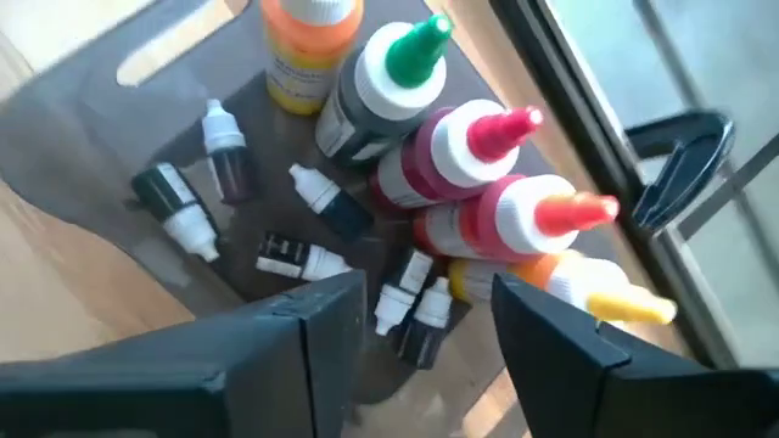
> If I wanted my jaws lined up with the tiny dark-labelled bottle at 228,152, how far would I slide sideways?
It's 9.2 cm to the left.
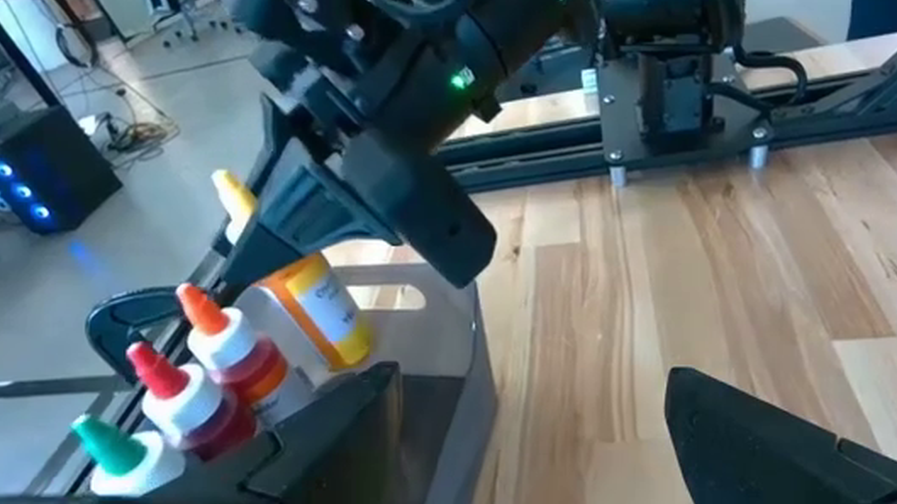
> If I wanted my jaws lined up with the small bottle at 245,362, how far would I slide sideways?
It's 11.9 cm to the left.
